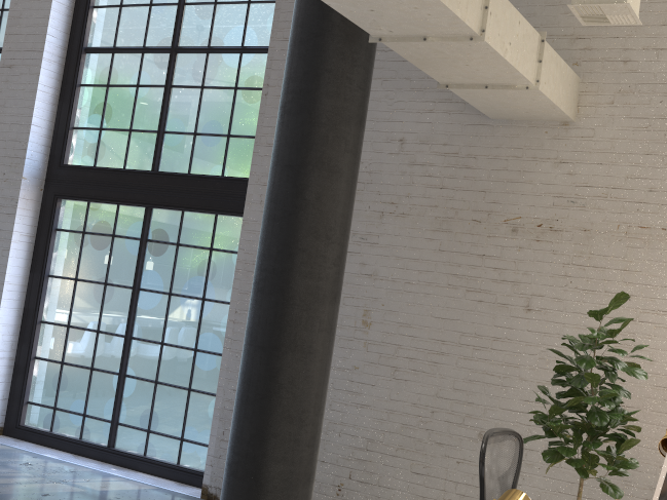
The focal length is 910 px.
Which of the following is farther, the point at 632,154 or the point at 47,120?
the point at 47,120

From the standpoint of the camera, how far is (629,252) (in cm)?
563

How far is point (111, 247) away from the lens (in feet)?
27.0

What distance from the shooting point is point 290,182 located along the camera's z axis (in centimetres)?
525

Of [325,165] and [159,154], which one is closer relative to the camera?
[325,165]

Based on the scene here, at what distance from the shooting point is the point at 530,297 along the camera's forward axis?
5.91 m

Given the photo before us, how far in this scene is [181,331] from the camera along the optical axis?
774cm

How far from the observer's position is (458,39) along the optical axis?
444 cm

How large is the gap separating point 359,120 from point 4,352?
4.70 m

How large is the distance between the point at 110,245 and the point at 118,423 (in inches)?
61.0

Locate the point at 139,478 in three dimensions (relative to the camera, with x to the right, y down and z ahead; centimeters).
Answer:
(-155, 184, 748)

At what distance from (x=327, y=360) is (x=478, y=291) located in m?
1.34

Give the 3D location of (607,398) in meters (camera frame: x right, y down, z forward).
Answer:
(1.03, 0.56, 3.37)

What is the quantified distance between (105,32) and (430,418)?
484cm

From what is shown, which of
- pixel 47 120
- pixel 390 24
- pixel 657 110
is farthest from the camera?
pixel 47 120

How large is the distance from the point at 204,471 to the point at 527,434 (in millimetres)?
2850

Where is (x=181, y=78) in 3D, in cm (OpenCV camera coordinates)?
(-132, -150, 806)

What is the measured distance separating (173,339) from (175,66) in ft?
7.83

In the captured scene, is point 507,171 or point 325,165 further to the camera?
point 507,171

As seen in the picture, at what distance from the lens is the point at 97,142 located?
8467 millimetres

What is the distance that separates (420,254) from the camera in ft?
20.8

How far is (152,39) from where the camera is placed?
27.2 feet

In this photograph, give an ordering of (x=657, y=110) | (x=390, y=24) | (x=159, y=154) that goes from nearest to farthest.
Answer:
1. (x=390, y=24)
2. (x=657, y=110)
3. (x=159, y=154)
